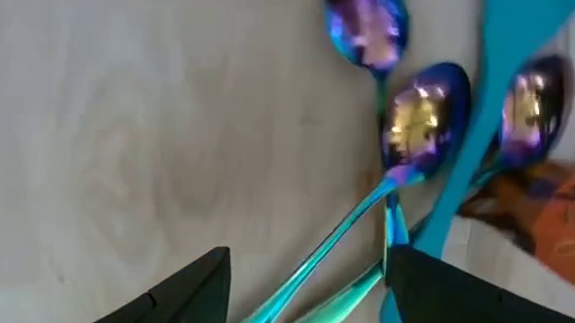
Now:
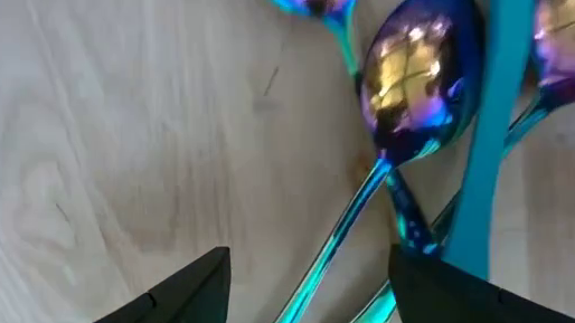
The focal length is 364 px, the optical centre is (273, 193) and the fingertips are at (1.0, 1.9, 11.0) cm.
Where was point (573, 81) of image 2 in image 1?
[518, 151]
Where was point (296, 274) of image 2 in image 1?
[295, 260]
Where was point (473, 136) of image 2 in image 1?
[448, 176]
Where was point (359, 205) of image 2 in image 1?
[362, 210]
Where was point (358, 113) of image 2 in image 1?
[377, 141]
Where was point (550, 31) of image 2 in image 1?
[510, 115]
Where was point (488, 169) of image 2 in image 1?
[454, 200]
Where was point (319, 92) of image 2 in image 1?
[348, 118]
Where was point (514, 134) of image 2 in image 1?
[476, 181]
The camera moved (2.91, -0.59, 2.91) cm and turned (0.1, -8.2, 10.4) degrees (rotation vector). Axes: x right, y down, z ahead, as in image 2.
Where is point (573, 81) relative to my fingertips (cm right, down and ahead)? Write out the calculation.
In image 1: (518, 151)
Lens distortion: small
Corrected for the turn = (518, 151) rotated by (-0.1, 8.2, -10.4) degrees = (588, 93)
Shift in x = 588 - 573 = 15 px
Pixels from centre = 588 - 273 = 315 px
Depth = (focal length * move right - pixels from centre * move ahead) / shift = (364 * 2.91 - 315 * 2.91) / 15 = (1059.24 - 916.65) / 15 = 142.59 / 15 = 9.5 cm
Right of the camera ~ 8.0 cm
Down from the camera ~ -3.0 cm
Offset = (right, down, depth) - fingertips = (8.0, -3.0, 9.5) - (1.0, 1.9, 11.0) = (7.0, -4.9, -1.5) cm
Would the fingertips close on that exact spot? no
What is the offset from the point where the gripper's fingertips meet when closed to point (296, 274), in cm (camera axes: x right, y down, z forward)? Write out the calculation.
In image 1: (295, 260)
Lens distortion: small
Corrected for the turn = (295, 260) rotated by (-0.1, 8.2, -10.4) degrees = (360, 252)
Shift in x = 360 - 296 = 64 px
Pixels from centre = 360 - 273 = 87 px
Depth = (focal length * move right - pixels from centre * move ahead) / shift = (364 * 2.91 - 87 * 2.91) / 64 = (1059.24 - 253.17) / 64 = 806.07 / 64 = 12.6 cm
Right of the camera = (x - centre x) * depth / focal length = (296 - 273) * 12.6 / 364 = 0.8 cm
Down from the camera = (y - centre y) * depth / focal length = (274 - 193) * 12.6 / 364 = 2.8 cm
Offset = (right, down, depth) - fingertips = (0.8, 2.8, 12.6) - (1.0, 1.9, 11.0) = (-0.2, 0.9, 1.6) cm
Would the fingertips close on that exact spot? maybe
